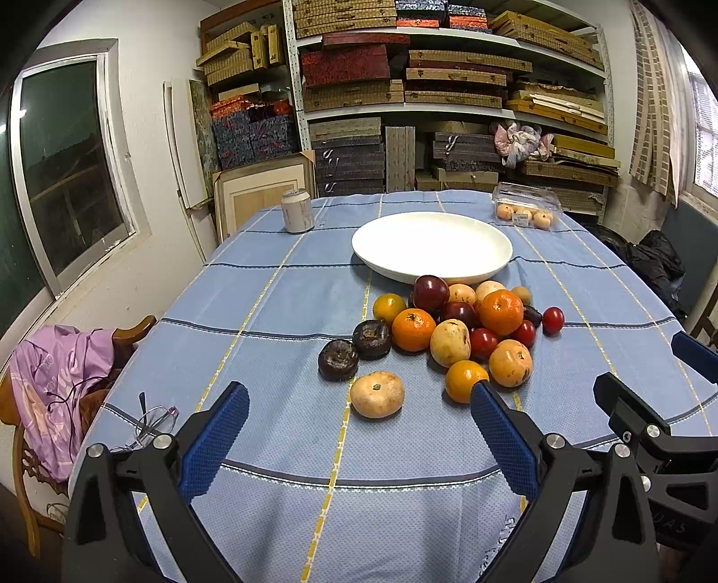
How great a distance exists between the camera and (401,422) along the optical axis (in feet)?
0.717

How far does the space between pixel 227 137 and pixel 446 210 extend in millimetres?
1505

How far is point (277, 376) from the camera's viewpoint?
0.890 feet

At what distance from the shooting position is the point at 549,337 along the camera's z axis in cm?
27.1

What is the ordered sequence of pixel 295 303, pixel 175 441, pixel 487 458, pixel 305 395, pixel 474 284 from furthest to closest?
1. pixel 295 303
2. pixel 474 284
3. pixel 305 395
4. pixel 487 458
5. pixel 175 441

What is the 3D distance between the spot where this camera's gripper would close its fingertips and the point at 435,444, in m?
0.120

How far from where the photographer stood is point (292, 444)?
0.209 metres

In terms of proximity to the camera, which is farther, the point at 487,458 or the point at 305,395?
the point at 305,395

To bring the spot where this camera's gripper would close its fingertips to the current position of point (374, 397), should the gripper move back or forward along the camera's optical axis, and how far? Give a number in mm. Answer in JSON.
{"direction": "forward", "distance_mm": 81}

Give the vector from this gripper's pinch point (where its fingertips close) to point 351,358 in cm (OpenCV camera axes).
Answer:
(-0.8, 1.7, 13.0)

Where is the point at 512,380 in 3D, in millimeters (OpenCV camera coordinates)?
(136, 67, 213)

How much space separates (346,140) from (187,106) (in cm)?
99.0

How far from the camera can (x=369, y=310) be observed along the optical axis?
1.131 ft

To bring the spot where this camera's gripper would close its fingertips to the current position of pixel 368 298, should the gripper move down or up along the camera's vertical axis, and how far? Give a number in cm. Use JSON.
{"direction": "up", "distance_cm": 4.4}

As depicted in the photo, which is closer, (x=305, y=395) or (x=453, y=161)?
(x=305, y=395)

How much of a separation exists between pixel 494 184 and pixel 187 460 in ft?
5.416

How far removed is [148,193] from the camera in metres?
0.998

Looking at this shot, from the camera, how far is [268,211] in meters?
0.727

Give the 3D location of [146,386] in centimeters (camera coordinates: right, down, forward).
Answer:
(-26.8, 10.2, 25.7)

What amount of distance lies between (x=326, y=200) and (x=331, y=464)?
0.714 metres

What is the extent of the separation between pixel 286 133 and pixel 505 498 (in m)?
1.727

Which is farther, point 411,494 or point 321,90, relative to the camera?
point 321,90

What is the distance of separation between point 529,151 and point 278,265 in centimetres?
141.5

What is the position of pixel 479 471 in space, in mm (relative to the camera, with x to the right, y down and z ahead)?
(92, 128, 170)

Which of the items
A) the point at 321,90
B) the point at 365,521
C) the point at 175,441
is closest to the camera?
the point at 175,441

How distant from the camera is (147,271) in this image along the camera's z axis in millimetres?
1069

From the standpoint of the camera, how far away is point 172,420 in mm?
224
